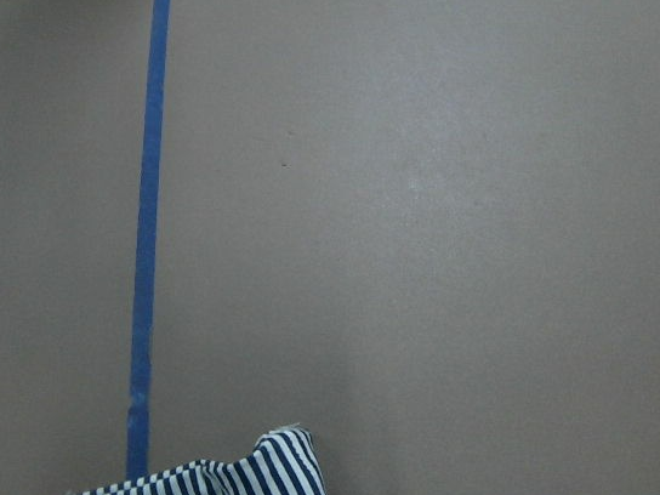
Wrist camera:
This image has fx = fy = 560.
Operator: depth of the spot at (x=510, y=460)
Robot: 0.266 m
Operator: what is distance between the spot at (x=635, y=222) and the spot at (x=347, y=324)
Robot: 0.171 m
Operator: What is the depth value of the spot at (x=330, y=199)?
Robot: 0.311 m
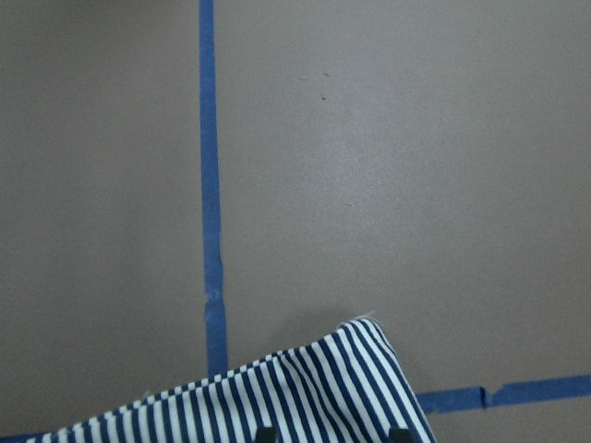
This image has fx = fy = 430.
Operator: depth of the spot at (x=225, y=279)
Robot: 0.223 m
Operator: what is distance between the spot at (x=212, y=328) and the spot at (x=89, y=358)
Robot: 0.059 m
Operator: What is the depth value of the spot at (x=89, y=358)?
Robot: 0.202 m
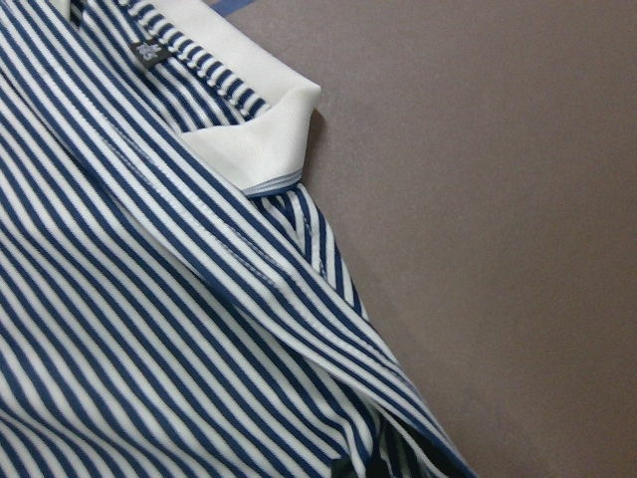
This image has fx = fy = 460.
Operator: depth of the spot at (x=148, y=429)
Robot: 0.155 m
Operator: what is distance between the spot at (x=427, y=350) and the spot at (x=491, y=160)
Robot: 0.082 m
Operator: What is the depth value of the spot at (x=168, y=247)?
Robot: 0.170 m
